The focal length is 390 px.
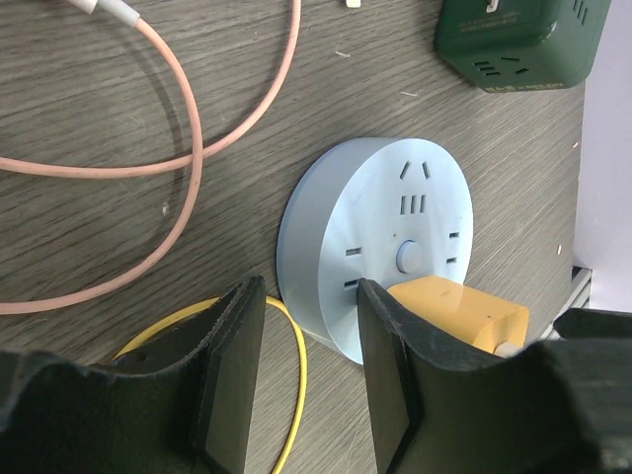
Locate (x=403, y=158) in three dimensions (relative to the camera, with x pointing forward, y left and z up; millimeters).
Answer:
(153, -34, 32)

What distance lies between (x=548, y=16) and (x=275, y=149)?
12.3 cm

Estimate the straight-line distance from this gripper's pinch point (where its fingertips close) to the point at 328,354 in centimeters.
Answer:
5.9

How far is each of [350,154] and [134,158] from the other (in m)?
0.076

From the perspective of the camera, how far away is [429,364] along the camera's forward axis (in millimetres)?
61

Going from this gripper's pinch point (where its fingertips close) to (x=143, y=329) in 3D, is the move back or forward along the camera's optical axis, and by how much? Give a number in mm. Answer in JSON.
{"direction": "back", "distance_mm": 19}

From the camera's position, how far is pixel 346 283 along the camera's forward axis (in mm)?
147

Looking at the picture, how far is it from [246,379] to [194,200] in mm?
57

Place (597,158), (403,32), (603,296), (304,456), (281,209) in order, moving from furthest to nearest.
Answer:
(603,296) → (597,158) → (304,456) → (403,32) → (281,209)

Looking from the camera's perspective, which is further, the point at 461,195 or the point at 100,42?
the point at 461,195

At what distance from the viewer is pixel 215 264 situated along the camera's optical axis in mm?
143

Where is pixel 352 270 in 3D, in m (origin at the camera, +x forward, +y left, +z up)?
(0.147, -0.013, -0.012)

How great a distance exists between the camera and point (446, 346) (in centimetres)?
8.0

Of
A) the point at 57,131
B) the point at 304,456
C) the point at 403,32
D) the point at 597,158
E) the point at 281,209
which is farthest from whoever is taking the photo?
the point at 597,158

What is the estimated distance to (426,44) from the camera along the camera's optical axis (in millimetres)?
191

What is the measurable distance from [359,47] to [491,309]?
0.119 m

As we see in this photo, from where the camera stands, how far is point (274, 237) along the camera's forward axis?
0.157m

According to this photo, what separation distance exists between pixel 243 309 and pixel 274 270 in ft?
0.174

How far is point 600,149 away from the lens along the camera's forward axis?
39.2cm

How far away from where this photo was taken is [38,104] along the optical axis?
0.100 metres

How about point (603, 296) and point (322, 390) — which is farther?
point (603, 296)

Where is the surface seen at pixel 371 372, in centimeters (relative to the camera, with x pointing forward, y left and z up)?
(11.2, -1.6, -3.9)

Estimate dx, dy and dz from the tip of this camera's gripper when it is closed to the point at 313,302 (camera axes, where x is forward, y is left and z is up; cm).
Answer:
(-0.4, -0.2, -0.5)

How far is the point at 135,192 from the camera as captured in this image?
0.392 ft

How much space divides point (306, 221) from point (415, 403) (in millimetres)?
88

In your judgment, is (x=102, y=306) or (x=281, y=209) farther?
(x=281, y=209)

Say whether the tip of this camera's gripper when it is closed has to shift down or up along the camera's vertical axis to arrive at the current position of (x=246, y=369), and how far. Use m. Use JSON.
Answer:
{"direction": "down", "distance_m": 0.020}
